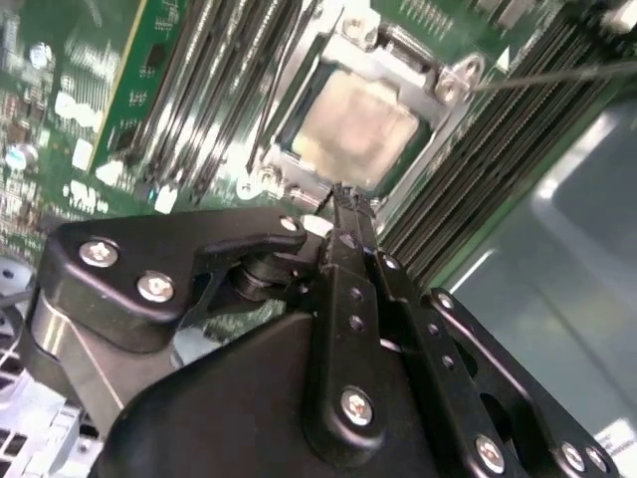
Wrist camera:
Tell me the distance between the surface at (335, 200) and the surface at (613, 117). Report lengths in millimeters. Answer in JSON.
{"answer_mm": 129}

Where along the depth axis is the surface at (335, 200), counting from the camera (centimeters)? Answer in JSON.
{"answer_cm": 15.5}

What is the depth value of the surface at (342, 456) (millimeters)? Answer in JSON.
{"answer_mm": 58}

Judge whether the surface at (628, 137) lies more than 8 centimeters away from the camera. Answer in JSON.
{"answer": true}

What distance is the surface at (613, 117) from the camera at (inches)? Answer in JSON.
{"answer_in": 6.7}

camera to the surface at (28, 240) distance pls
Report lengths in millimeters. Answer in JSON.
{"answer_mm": 194}

